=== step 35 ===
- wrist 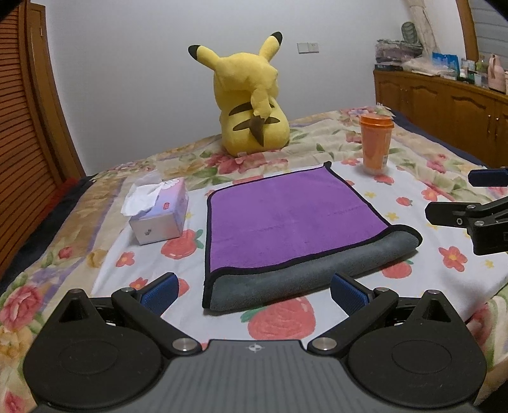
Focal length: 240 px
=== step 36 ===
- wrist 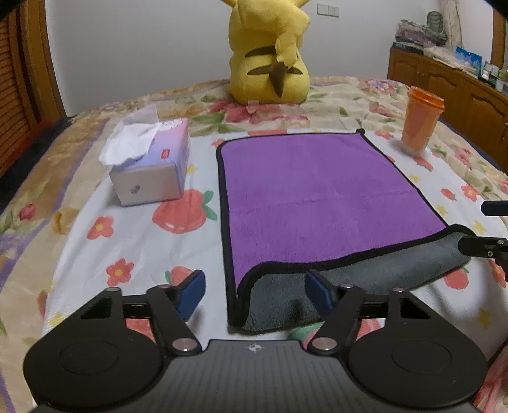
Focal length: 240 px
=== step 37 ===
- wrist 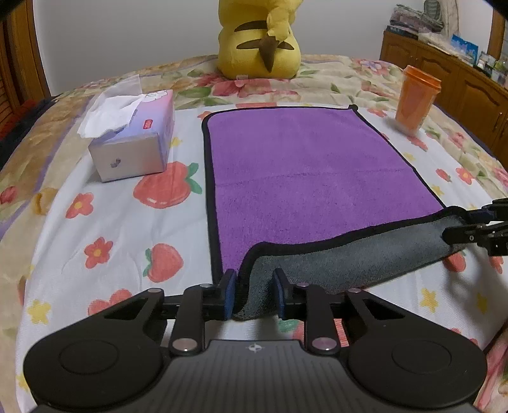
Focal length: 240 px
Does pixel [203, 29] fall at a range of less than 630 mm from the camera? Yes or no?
no
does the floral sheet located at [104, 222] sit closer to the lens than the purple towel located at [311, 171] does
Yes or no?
yes
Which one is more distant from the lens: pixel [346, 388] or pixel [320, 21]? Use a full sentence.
Depth comparison of pixel [346, 388] and pixel [320, 21]: the farther is pixel [320, 21].
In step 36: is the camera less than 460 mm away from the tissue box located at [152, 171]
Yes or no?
yes
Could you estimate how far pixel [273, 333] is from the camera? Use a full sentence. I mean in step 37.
The range from the camera to pixel [273, 333] is 156 mm.
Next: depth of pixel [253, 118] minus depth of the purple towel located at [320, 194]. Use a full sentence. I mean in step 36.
Pixel [253, 118] is farther from the camera than the purple towel located at [320, 194] by 247 mm.
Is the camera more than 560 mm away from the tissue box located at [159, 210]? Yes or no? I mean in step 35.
no
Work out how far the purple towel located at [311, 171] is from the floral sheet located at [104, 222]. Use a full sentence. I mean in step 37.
A string stretched from the purple towel located at [311, 171] to the floral sheet located at [104, 222] would measure 240 mm.
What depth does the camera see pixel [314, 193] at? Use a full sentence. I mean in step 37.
In camera coordinates, pixel [314, 193] has a depth of 248 mm.
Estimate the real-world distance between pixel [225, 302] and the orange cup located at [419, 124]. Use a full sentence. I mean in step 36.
The vector from pixel [225, 302] to the orange cup located at [419, 124] has a length of 457 mm.
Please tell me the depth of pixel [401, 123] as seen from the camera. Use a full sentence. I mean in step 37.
The distance from the camera to pixel [401, 123] is 381 mm.
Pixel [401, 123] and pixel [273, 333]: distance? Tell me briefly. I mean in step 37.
Straight-line distance, pixel [401, 123] to pixel [273, 333]: 452 mm.
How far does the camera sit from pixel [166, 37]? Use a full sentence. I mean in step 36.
The photo places pixel [166, 37] at a depth of 1103 mm.
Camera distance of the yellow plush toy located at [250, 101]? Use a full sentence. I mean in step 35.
The photo places the yellow plush toy located at [250, 101] at a depth of 669 mm.
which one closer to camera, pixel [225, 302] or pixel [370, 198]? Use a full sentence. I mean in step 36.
The nearer to the camera, of pixel [225, 302] and pixel [370, 198], is pixel [225, 302].
